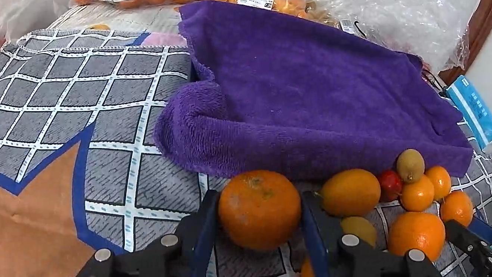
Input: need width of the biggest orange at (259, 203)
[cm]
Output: Approximately 3.8 cm.
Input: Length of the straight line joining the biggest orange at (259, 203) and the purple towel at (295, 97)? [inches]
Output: Approximately 4.9 in.
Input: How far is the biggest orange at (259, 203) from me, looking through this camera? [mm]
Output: Approximately 97 mm.
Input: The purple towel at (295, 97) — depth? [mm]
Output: Approximately 200 mm.
